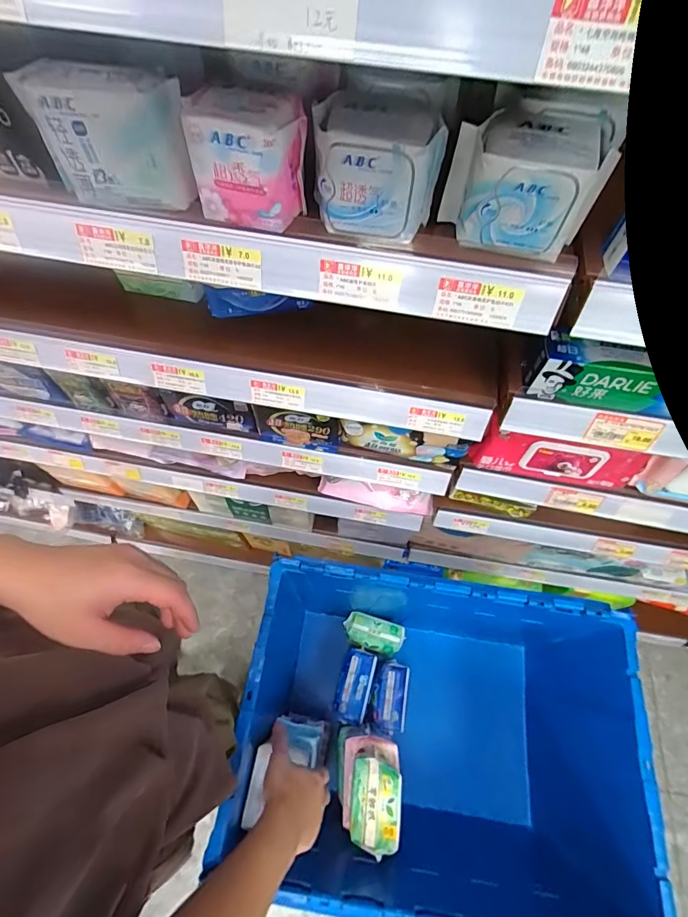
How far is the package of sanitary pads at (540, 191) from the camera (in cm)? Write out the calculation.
Opposite edges: (457, 139), (614, 169)
Actual size ≈ 11.3 cm
Size in the image = √((614 - 457)² + (169 - 139)²) = 160 px
Focal length ≈ 410 px
Depth = focal length × actual size / size in the image = 410 × 11.3 / 160 = 29.0 cm
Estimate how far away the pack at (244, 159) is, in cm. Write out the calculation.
Opposite edges: (245, 88), (245, 229)
Actual size ≈ 10.1 cm
Size in the image = 229 - 88 = 141 px
Depth = focal length × actual size / size in the image = 410 × 10.1 / 141 = 29.4 cm
